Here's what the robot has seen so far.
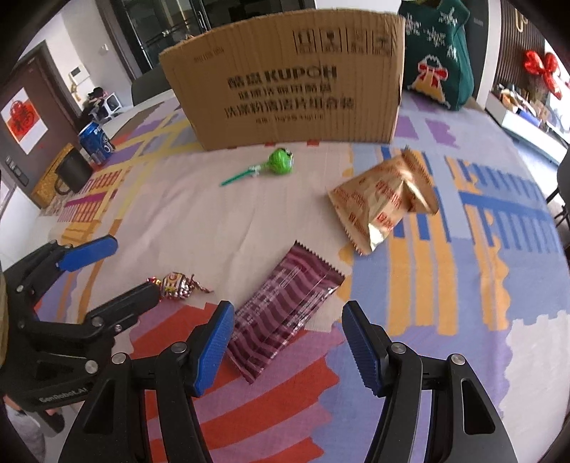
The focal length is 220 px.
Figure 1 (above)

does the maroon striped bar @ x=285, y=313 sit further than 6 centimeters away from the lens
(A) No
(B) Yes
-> (B) Yes
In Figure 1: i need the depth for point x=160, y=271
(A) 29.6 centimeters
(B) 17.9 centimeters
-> (B) 17.9 centimeters
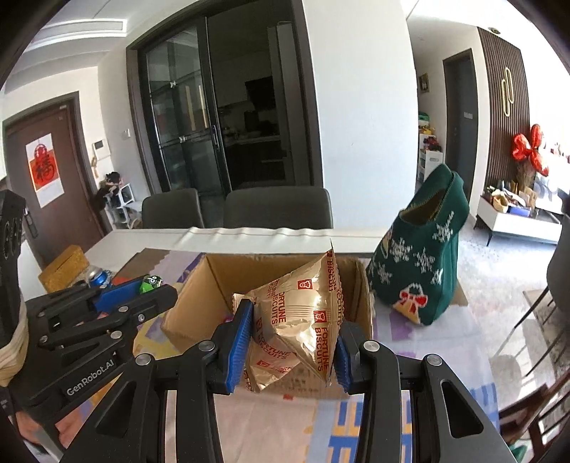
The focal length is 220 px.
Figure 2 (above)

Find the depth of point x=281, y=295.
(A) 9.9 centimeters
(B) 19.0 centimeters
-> (A) 9.9 centimeters
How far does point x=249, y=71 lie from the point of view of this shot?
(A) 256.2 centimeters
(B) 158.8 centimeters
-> (A) 256.2 centimeters
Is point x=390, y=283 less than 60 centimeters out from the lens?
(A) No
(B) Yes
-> (B) Yes
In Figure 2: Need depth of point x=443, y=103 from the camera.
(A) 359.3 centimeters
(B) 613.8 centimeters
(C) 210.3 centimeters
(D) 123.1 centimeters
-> (C) 210.3 centimeters
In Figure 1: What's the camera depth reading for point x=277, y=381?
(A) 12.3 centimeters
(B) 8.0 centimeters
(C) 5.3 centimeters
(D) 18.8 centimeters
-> (A) 12.3 centimeters
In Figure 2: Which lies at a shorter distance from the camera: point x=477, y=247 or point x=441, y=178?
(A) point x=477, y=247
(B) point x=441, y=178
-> (B) point x=441, y=178
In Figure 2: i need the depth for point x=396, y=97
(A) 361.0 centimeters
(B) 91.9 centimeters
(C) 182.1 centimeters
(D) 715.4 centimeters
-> (B) 91.9 centimeters
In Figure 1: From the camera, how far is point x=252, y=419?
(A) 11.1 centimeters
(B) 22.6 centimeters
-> (A) 11.1 centimeters
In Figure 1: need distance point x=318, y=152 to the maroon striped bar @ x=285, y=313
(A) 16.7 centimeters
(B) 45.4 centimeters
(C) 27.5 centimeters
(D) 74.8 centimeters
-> (A) 16.7 centimeters
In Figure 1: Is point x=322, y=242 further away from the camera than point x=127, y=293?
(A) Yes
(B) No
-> (A) Yes
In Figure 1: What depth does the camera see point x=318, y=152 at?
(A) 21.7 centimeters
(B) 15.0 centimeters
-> (A) 21.7 centimeters
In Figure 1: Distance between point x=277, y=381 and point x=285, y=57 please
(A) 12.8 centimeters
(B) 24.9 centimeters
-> (B) 24.9 centimeters
